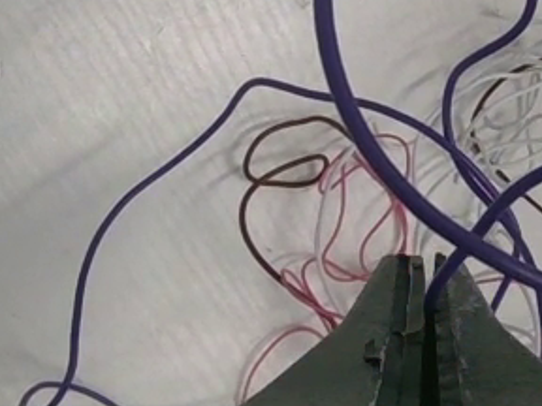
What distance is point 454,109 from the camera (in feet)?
0.983

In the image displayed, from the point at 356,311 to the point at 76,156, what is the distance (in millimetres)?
161

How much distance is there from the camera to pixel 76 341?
265 millimetres

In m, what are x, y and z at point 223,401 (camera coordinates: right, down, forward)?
(-0.015, 0.066, 0.285)

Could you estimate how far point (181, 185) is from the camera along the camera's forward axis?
269 millimetres

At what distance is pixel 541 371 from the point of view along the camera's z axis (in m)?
0.087

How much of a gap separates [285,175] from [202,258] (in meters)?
0.038

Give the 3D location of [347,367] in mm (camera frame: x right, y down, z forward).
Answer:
(9, 18, 92)

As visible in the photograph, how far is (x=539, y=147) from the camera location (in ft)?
1.038

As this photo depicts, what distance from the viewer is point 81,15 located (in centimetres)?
25.0

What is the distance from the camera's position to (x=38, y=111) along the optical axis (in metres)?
0.251

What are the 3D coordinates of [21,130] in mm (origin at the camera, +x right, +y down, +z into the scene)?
(-69, -21, 250)

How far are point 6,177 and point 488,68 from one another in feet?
0.556

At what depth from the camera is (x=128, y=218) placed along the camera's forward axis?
0.264 meters

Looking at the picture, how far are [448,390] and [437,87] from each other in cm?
22.5

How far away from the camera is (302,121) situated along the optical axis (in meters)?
0.275

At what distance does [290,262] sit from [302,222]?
1.4 centimetres
